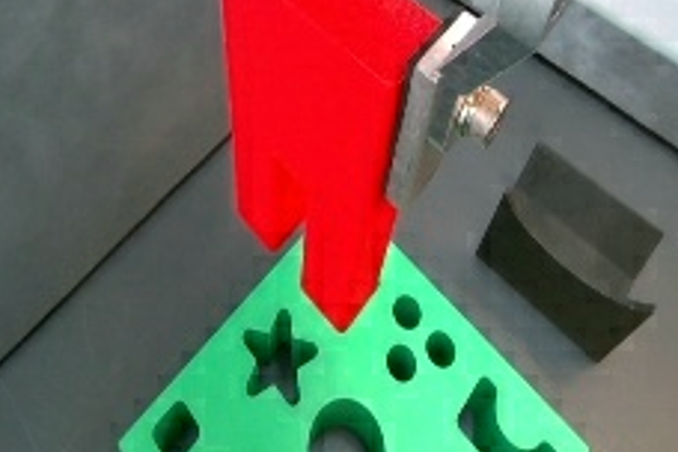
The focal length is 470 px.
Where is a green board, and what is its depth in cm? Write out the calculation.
Pixel: (218, 444)
Edges: (150, 404), (548, 404)
Size in pixels = 548 − 150 = 398 px
Actual size ≈ 28.2 cm
Distance = focal length × actual size ÷ size in pixels = 470 × 28.2 ÷ 398 = 33.3 cm
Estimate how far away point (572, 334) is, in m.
0.396
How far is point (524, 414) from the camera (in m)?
0.324
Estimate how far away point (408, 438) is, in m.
0.317
